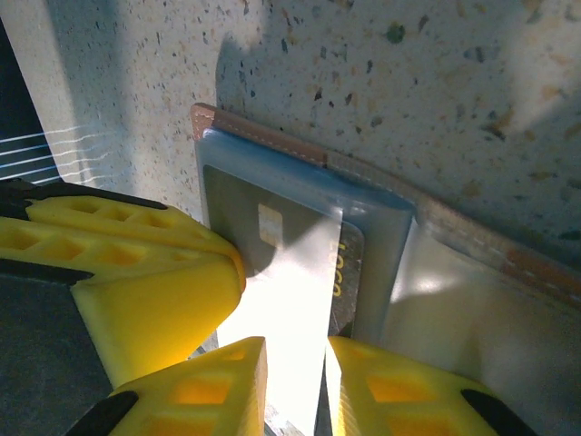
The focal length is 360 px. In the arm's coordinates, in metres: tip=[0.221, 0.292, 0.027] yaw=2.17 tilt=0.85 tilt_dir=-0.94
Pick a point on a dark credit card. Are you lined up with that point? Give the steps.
Dark credit card: pixel (349, 282)
Going straight down, the gripper lands at: (320, 337)
Error right in the picture: about 0.009 m
Error up in the picture: about 0.023 m
Picture right, in the arm's axes = (cos(yaw), sin(yaw)) = (cos(2.17), sin(2.17)) = (-0.564, 0.826)
Picture up, in the arm's axes = (-sin(yaw), cos(yaw)) = (-0.826, -0.564)
Move = error right * picture right + error up * picture up = 0.009 * (-0.564, 0.826) + 0.023 * (-0.826, -0.564) = (-0.024, -0.006) m
Goal = tip + move = (0.221, 0.292) + (-0.024, -0.006) = (0.197, 0.286) m
Length of the move = sqrt((-0.024)^2 + (-0.006)^2) = 0.025 m
Lined up (within 0.02 m)? 0.025 >= 0.02, so no
